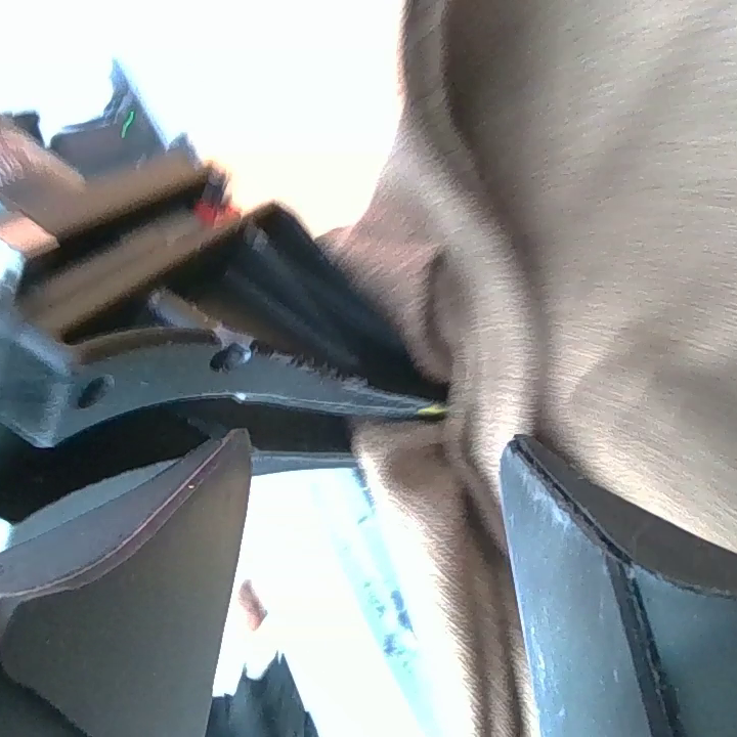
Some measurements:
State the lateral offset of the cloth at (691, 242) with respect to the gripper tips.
Right: 59mm

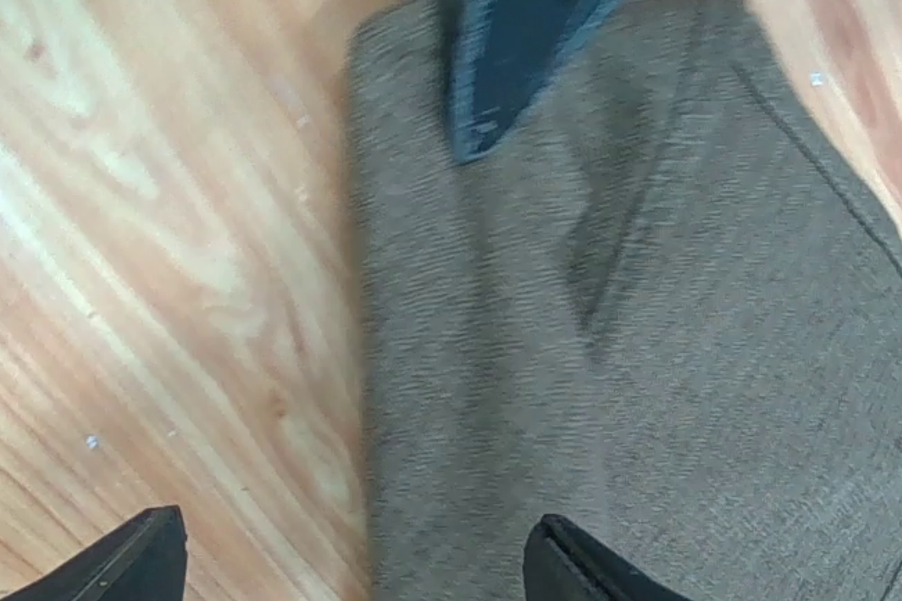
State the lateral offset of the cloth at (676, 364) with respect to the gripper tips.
Right: 88mm

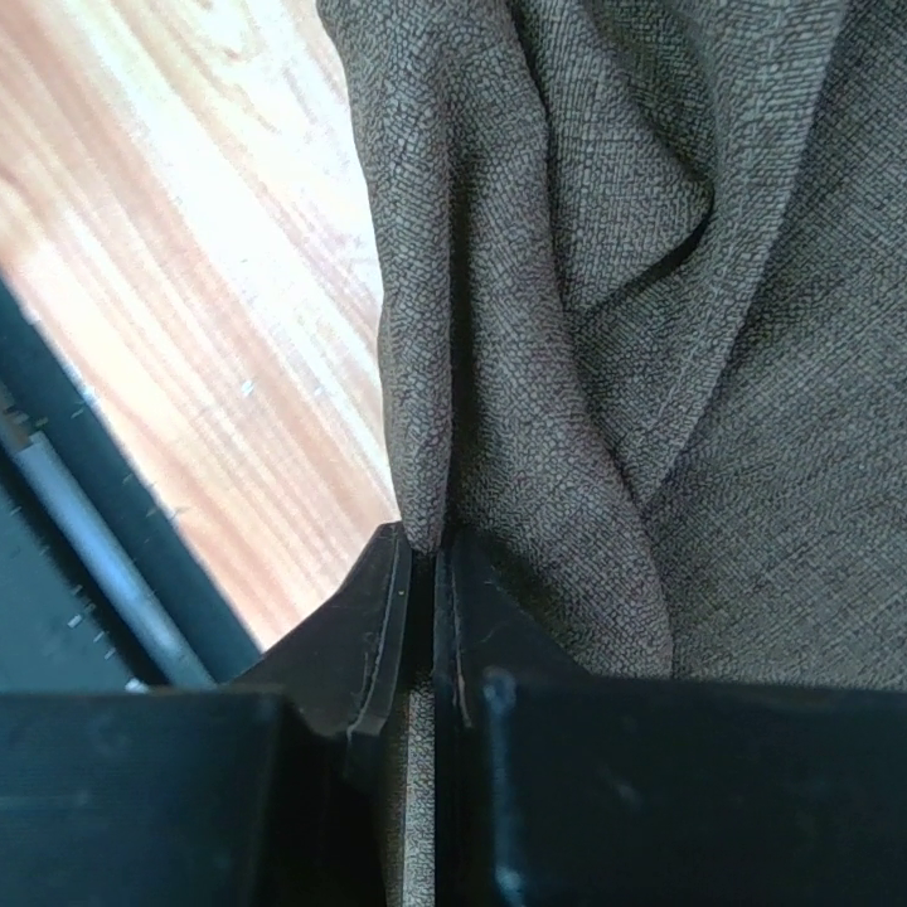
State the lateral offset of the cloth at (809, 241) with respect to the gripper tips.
Right: 62mm

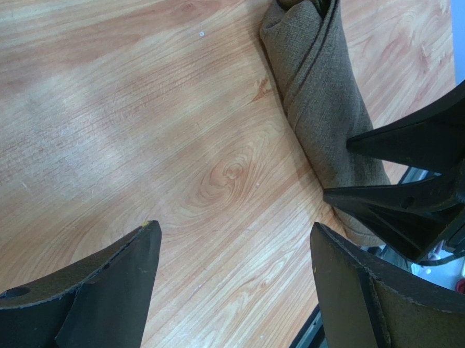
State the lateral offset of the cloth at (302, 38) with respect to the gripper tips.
Right: 44mm

